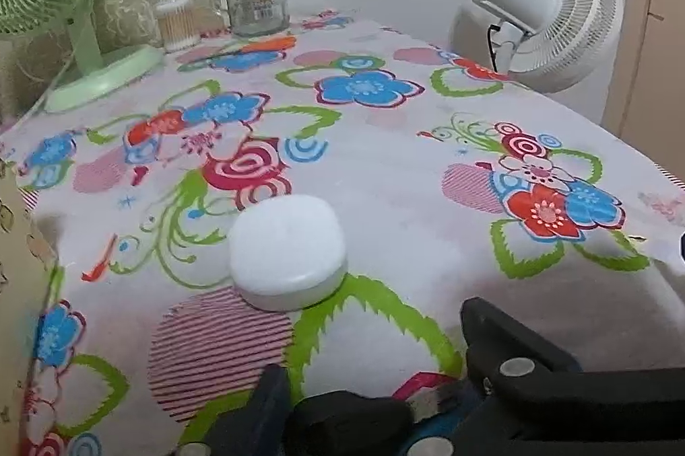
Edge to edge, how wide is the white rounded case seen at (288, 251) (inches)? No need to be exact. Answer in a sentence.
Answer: For the white rounded case seen at (288, 251), the width is 2 in.
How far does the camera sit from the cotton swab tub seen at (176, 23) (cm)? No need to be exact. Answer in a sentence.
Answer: From the viewpoint of this photo, the cotton swab tub seen at (176, 23) is 44 cm away.
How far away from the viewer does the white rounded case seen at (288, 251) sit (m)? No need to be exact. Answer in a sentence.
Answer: The white rounded case seen at (288, 251) has a depth from the camera of 0.15 m.
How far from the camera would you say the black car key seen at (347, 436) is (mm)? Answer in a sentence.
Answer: The distance between the lens and the black car key seen at (347, 436) is 109 mm.
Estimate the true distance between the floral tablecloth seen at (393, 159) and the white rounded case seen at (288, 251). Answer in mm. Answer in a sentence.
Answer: The distance separating the floral tablecloth seen at (393, 159) and the white rounded case seen at (288, 251) is roughly 98 mm.
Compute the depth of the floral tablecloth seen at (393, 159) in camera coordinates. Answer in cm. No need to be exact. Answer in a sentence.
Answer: The distance between the lens and the floral tablecloth seen at (393, 159) is 22 cm.
